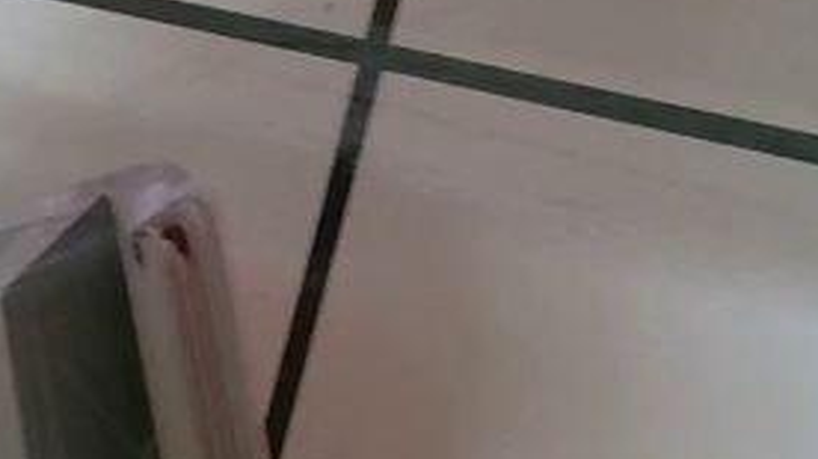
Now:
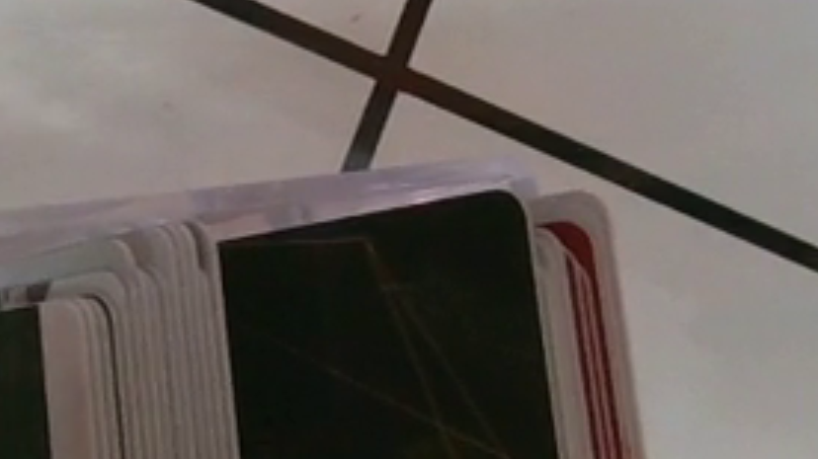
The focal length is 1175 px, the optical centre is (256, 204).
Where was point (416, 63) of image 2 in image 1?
[398, 40]
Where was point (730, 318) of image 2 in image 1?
[801, 255]
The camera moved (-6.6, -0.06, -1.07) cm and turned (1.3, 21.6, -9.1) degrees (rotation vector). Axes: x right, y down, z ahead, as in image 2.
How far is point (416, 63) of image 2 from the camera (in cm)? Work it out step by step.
In image 1: (398, 40)
Lens distortion: small
Corrected for the turn = (398, 40) rotated by (-1.3, -21.6, 9.1) degrees = (-27, 53)
Shift in x = -27 - 416 = -443 px
Pixels from centre = -27 - 256 = -283 px
Depth = (focal length * move right - pixels from centre * move ahead) / shift = (1175 * (-6.6) - (-283) * (-1.07)) / (-443) = (-7755 - 302.81) / (-443) = -8057.81 / (-443) = 18.2 cm
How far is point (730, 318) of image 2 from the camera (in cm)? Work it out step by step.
In image 1: (801, 255)
Lens distortion: small
Corrected for the turn = (801, 255) rotated by (-1.3, -21.6, 9.1) degrees = (310, 321)
Shift in x = 310 - 730 = -420 px
Pixels from centre = 310 - 256 = 54 px
Depth = (focal length * move right - pixels from centre * move ahead) / shift = (1175 * (-6.6) - 54 * (-1.07)) / (-420) = (-7755 - (-57.78)) / (-420) = -7697.22 / (-420) = 18.3 cm
